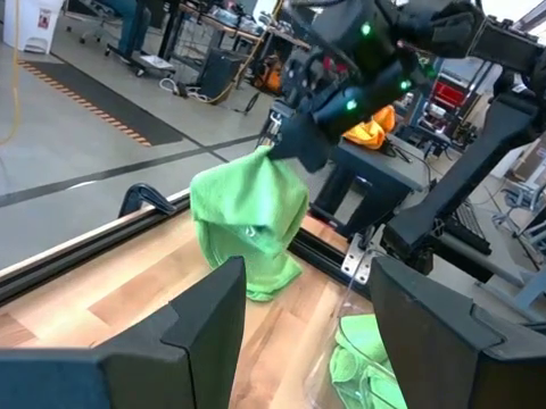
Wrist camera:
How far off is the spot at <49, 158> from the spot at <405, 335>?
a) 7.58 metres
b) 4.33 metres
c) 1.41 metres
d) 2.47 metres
d)
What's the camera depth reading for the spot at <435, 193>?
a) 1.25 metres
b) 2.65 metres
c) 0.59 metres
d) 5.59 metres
c)
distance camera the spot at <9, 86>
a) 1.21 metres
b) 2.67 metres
b)
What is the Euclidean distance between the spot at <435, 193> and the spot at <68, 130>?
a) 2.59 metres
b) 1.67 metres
a)
